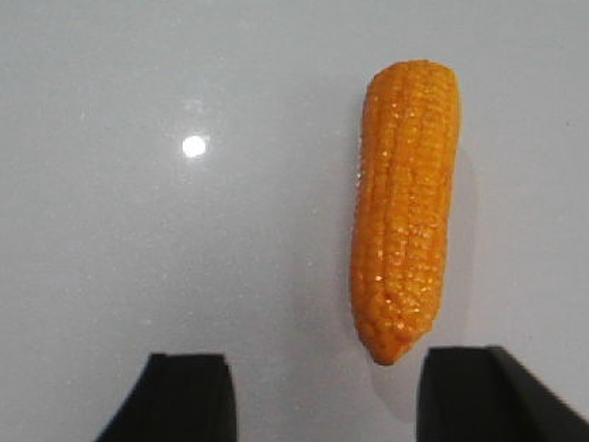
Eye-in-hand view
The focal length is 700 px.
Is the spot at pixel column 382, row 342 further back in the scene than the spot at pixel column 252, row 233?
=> no
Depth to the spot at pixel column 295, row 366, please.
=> around 29.8 centimetres
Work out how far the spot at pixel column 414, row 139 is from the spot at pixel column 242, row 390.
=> around 12.8 centimetres
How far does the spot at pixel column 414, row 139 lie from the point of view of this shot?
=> around 29.1 centimetres
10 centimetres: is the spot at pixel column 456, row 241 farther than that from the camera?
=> yes
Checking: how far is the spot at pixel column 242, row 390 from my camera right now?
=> around 29.5 centimetres
